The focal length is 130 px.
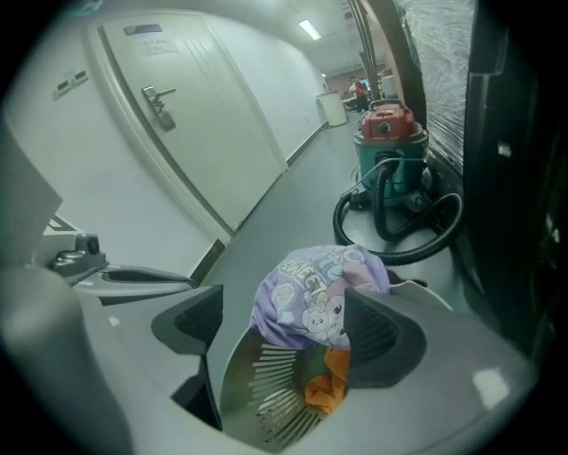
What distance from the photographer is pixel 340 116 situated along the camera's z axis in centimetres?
226.9

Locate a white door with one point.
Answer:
[177, 115]

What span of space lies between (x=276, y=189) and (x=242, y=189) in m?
0.33

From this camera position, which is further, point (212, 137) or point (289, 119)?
point (289, 119)

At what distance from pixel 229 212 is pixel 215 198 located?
14.6 cm

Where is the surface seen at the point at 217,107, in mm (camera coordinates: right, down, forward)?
(-488, -874, 746)

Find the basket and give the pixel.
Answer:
[262,391]

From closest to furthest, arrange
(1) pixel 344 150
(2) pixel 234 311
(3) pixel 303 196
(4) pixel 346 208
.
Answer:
(2) pixel 234 311
(4) pixel 346 208
(3) pixel 303 196
(1) pixel 344 150

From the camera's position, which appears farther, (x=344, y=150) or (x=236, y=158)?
(x=344, y=150)

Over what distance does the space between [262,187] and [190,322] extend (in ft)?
3.98

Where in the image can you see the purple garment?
(320, 292)

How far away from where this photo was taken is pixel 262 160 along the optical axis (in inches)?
46.00

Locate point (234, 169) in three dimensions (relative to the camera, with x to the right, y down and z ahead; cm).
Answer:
(-37.0, -41.9, 94.3)

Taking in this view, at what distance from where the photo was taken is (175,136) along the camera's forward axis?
568 mm

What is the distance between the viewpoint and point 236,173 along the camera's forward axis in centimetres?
95.8

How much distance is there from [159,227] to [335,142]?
201.5 cm

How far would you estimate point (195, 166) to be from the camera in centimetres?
70.7

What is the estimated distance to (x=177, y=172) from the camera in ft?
2.04

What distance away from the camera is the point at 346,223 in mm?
602

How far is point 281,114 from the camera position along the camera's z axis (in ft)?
4.56
